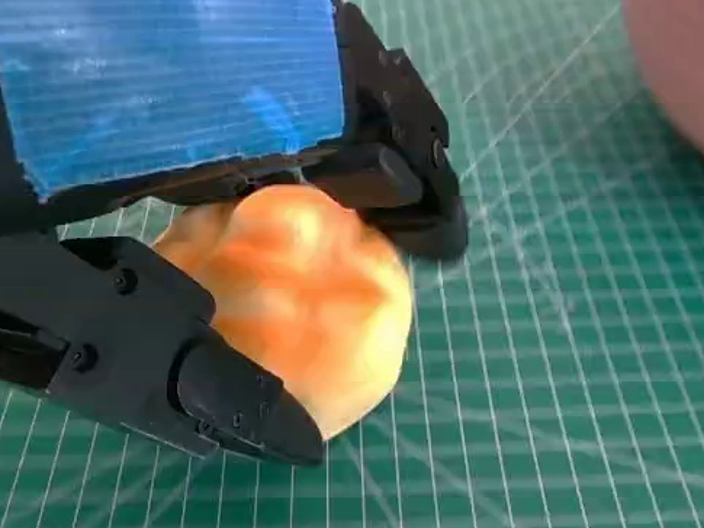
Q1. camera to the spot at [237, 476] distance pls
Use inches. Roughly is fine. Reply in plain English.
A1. Relative to the camera, the spot at [237, 476] sits at a depth of 6 inches.

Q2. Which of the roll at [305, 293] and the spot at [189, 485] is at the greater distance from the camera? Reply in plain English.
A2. When the roll at [305, 293] and the spot at [189, 485] are compared by camera distance, the farther is the spot at [189, 485].

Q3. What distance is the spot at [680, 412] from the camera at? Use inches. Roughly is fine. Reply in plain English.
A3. In camera coordinates, the spot at [680, 412] has a depth of 6 inches.

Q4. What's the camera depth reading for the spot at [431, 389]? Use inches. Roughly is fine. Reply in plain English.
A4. The z-distance from the camera to the spot at [431, 389] is 7 inches.

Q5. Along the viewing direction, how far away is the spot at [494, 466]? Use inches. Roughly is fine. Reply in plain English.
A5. From the viewpoint of this photo, the spot at [494, 466] is 6 inches away.

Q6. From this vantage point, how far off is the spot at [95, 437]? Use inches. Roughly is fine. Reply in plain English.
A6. From the lens, the spot at [95, 437] is about 6 inches away.

